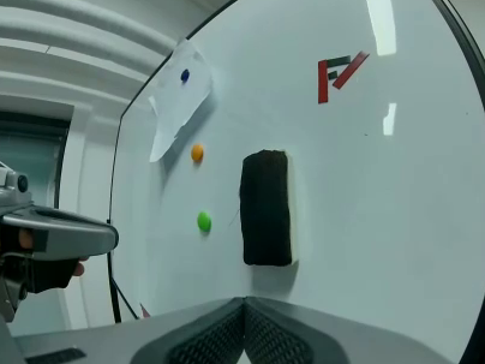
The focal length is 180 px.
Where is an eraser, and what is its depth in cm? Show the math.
Location: (267, 208)
Edge pixels: (265, 149), (270, 265)
Apparent size = √((270 − 265)² + (265 − 149)²) = 116 px
Physical size ≈ 11.1 cm
Depth = focal length × physical size / apparent size = 180 × 11.1 / 116 = 17.2 cm
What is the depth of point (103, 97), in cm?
88.0
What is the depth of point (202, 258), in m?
0.284
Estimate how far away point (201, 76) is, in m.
0.320
